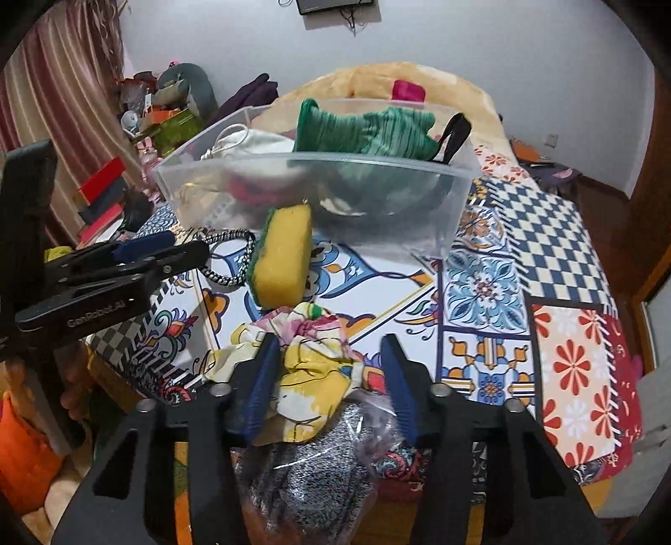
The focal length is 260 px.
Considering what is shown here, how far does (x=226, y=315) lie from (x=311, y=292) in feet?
0.196

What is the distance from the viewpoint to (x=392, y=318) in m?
0.146

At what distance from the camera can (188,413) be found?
0.206 feet

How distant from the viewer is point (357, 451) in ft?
0.314

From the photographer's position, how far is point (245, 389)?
0.077 m

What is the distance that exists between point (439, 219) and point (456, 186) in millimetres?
26

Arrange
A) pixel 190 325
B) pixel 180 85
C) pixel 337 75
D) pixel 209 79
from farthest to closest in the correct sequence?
pixel 209 79 → pixel 180 85 → pixel 337 75 → pixel 190 325

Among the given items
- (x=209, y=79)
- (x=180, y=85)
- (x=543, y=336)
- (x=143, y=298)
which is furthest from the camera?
(x=209, y=79)

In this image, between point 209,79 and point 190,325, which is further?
point 209,79

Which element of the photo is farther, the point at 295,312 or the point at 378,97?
the point at 378,97

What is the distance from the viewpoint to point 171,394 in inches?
4.97

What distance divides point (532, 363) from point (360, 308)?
11.6cm

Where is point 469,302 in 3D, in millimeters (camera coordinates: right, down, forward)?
(90, 16, 146)

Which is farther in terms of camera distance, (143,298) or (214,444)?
(143,298)

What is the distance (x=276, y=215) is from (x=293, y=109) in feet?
0.578

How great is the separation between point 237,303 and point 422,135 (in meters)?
0.174

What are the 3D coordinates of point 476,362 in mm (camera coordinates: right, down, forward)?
(83, 47, 121)

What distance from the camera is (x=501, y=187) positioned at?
21.9 cm

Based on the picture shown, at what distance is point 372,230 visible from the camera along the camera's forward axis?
0.169m

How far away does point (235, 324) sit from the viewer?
0.159 m

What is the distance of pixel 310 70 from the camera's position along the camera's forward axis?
1.128 m

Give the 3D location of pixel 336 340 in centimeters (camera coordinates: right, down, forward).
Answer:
(0.4, 2.6, 10.8)

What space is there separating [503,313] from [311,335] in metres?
0.123
